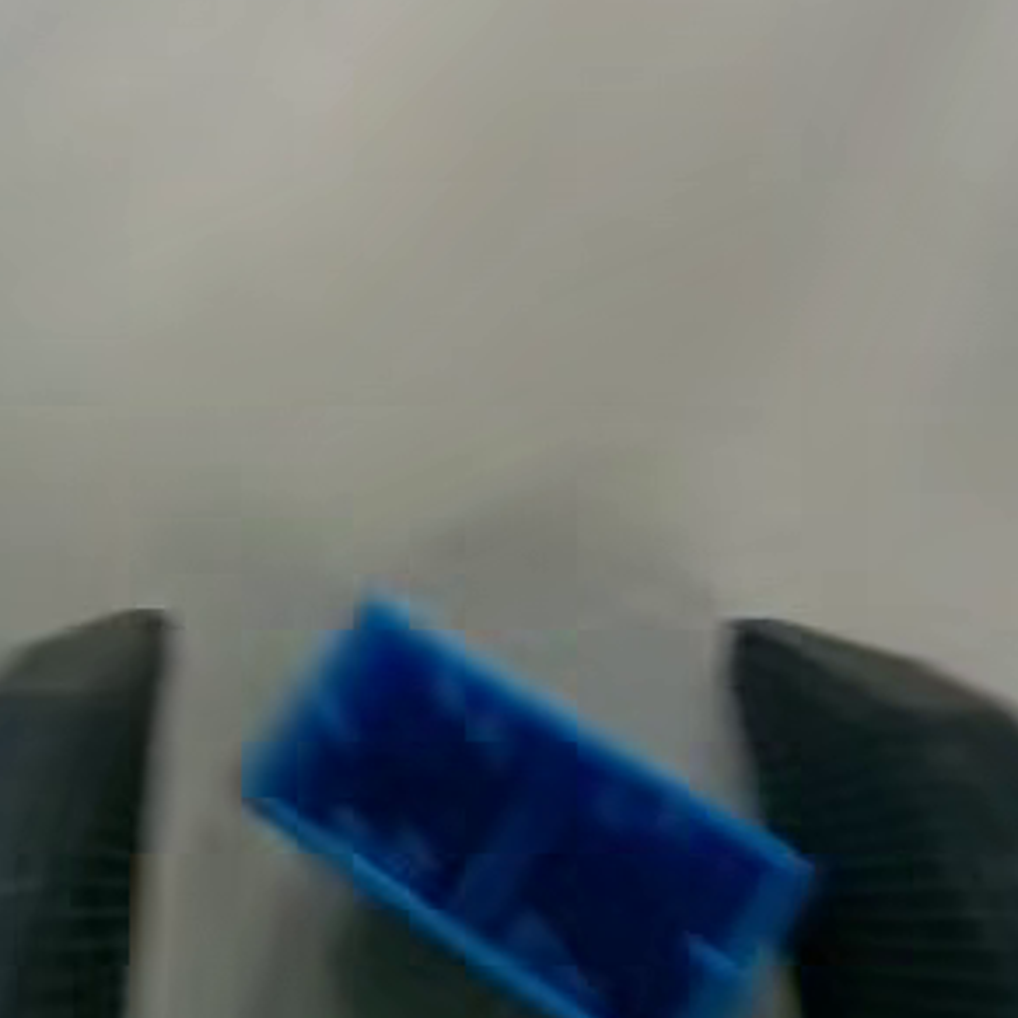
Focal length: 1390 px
[INFO] the blue block at (620, 904) breadth (centimetres): 1.6
[INFO] the blue block at (620, 904) major axis length (centimetres): 3.4
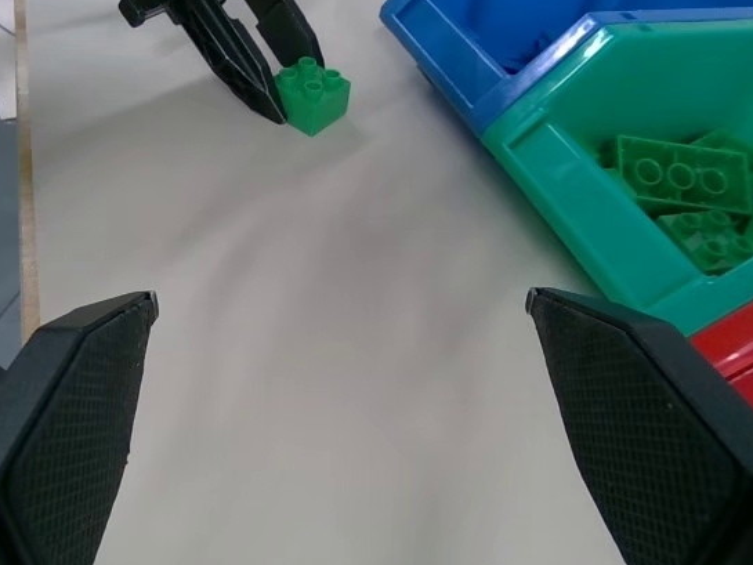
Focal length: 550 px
[INFO] the small green plastic brick at (314, 91) breadth (centimetres): 3.1
